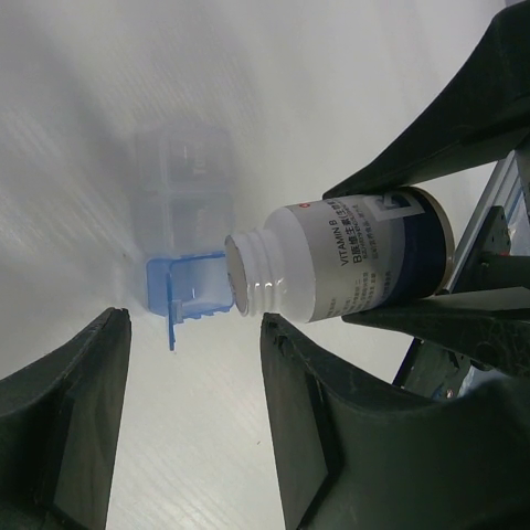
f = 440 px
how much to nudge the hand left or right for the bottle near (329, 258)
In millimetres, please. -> 50 mm to the right
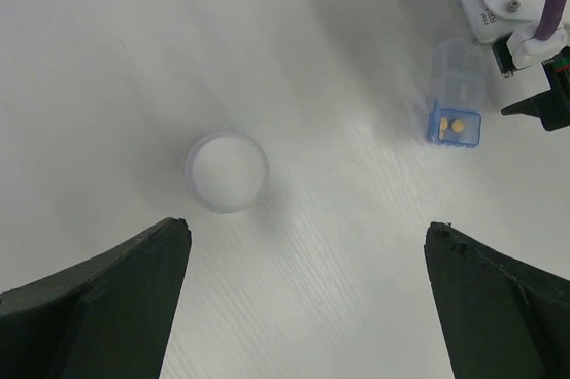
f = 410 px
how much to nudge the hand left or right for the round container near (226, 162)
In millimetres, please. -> 44 mm to the left
